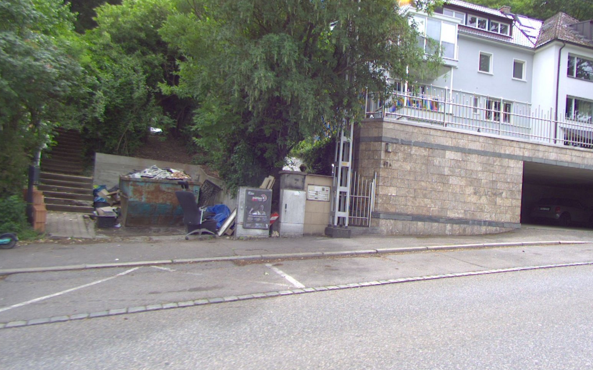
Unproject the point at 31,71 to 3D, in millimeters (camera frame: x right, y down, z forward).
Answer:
(-4874, -2021, 7444)

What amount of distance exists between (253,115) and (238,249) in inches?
123

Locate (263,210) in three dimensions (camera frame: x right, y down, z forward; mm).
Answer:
(-781, 600, 9245)

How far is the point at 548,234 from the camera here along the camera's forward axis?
1116cm

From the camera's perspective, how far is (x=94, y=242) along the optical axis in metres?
7.75

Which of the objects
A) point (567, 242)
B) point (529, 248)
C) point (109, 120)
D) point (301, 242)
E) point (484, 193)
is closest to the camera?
point (301, 242)

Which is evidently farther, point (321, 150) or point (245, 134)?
point (321, 150)

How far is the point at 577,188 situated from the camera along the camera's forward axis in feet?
72.4

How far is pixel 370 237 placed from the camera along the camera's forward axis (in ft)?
31.3

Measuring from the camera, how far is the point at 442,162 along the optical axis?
1156 centimetres

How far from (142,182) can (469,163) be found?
9645 millimetres

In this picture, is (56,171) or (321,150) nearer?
(56,171)

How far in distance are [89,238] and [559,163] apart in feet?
48.1

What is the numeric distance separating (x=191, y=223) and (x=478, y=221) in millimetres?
8724

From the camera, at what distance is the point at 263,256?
7.24 meters

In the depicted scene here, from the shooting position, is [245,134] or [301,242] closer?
[301,242]

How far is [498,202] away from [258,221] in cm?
807

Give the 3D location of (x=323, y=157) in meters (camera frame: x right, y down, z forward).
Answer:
(1.07, -1.04, 14.88)

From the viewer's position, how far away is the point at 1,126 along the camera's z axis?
8.48 m

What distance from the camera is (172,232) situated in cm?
924

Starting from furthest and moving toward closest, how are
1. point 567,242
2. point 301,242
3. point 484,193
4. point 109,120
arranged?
point 109,120
point 484,193
point 567,242
point 301,242

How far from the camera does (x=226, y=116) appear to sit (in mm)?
9249

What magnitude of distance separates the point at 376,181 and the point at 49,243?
7.98m
